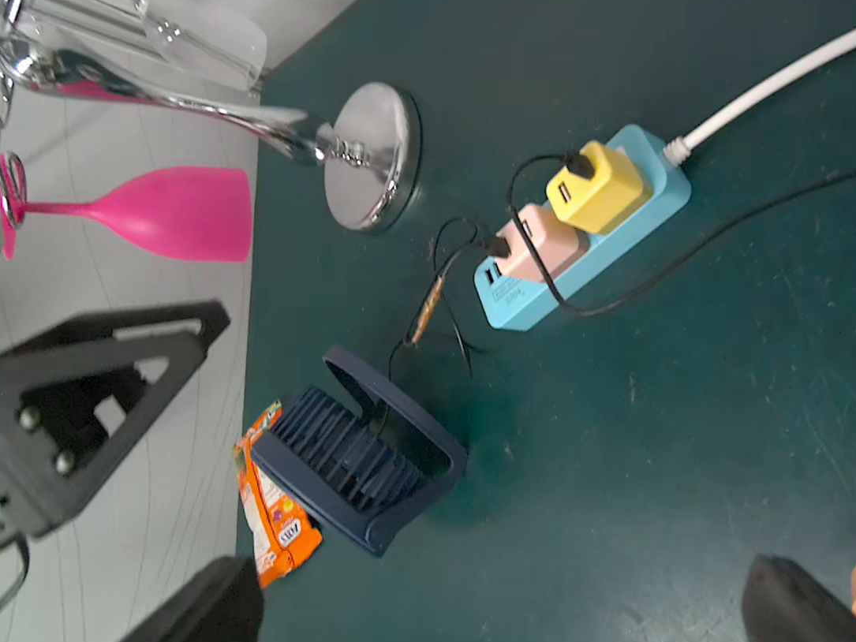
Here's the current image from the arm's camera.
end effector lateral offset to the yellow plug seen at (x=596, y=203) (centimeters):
6.2 to the right
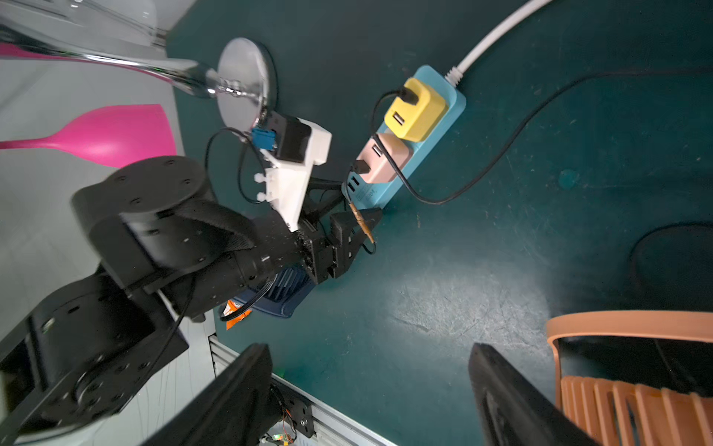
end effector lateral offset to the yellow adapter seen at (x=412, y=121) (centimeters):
4.3 to the right
